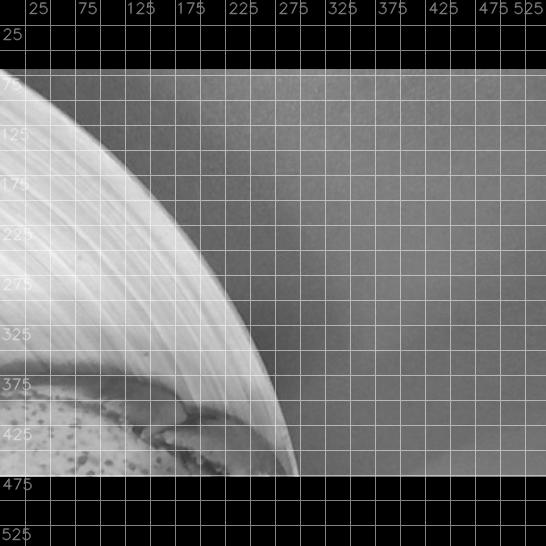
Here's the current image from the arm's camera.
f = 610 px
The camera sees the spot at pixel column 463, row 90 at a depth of 0.185 m.
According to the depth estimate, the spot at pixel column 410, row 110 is 0.184 m from the camera.
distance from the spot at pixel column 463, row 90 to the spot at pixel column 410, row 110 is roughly 0.017 m
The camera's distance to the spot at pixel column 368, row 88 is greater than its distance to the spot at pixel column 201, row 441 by 0.046 m.
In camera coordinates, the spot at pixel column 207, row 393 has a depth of 0.149 m.
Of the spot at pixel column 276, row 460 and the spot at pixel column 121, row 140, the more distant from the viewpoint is the spot at pixel column 121, row 140.
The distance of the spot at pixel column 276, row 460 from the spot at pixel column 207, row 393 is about 0.024 m.
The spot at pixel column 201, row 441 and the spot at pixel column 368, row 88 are 0.113 m apart.
